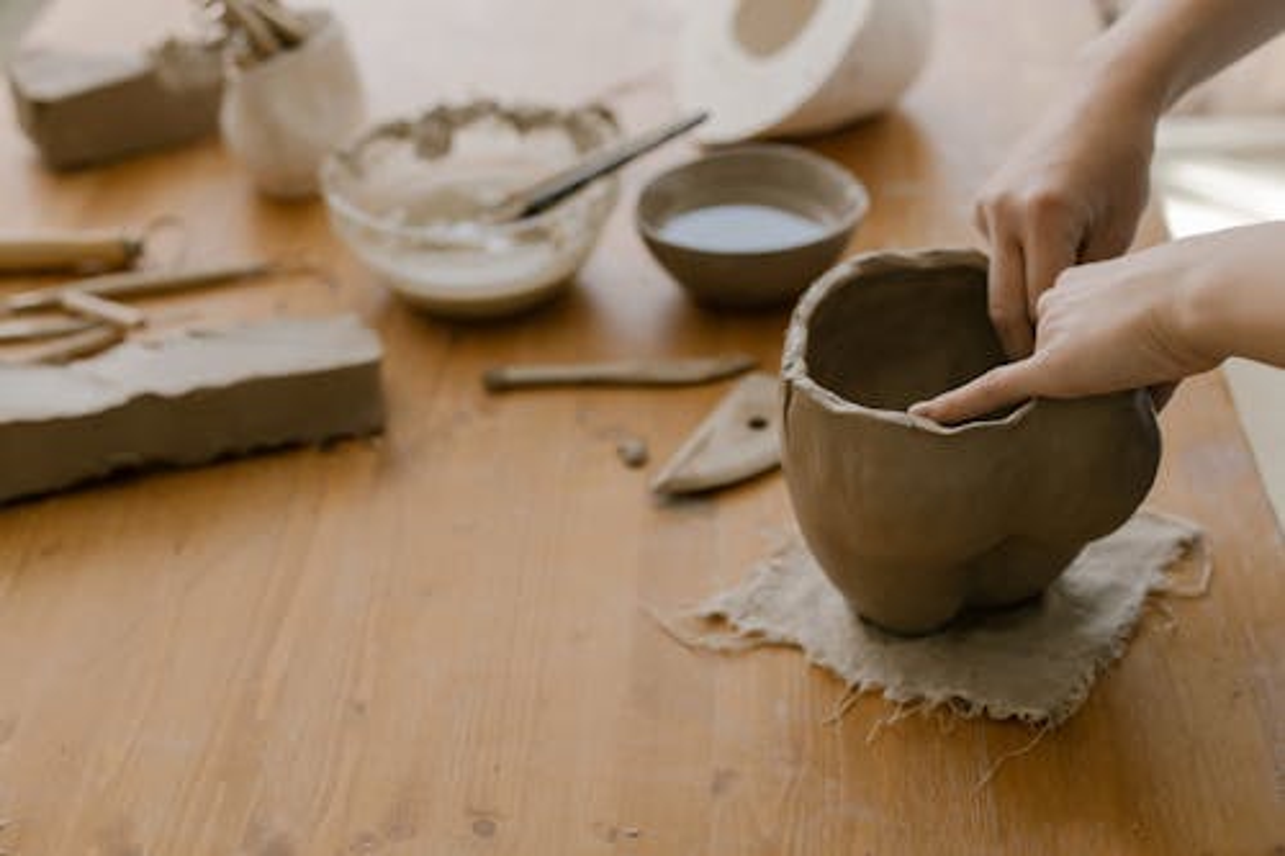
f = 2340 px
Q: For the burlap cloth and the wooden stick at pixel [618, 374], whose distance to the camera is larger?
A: the wooden stick
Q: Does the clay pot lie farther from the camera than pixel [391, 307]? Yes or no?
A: no
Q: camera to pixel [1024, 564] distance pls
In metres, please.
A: 1.09 m
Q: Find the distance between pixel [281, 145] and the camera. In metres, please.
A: 1.44 m
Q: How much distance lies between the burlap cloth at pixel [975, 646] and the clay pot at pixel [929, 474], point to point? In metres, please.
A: 0.12 m
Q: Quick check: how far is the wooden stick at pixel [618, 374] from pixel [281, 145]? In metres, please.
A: 0.29 m
